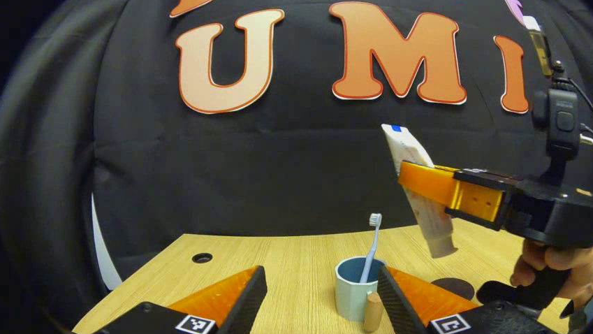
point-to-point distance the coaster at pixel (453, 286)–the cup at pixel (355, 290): 201 mm
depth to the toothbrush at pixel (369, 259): 288 mm
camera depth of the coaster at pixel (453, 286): 264 mm
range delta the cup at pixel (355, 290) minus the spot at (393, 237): -276 mm
